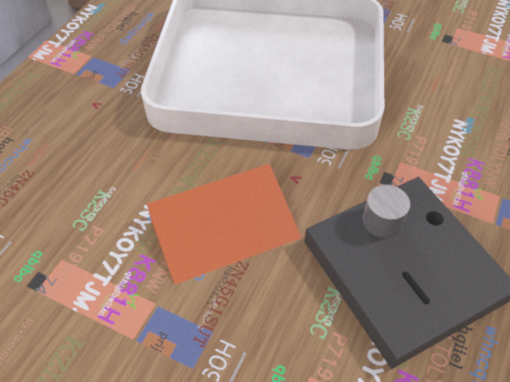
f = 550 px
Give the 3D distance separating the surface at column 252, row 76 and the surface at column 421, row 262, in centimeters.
31.5cm
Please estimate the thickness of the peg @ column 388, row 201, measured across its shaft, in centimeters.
3.9cm
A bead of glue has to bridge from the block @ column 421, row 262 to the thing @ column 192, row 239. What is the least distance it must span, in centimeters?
0.5cm
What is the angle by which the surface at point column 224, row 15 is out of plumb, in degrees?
90°
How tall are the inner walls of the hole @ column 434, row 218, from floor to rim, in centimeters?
1.7cm
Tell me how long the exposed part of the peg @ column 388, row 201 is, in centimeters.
3.2cm
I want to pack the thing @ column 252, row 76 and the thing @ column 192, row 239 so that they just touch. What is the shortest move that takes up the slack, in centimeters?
5.2cm
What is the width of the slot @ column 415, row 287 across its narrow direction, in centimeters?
0.7cm
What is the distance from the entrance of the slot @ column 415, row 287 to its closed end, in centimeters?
0.8cm
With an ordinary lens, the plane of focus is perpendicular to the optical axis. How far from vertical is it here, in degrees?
54°
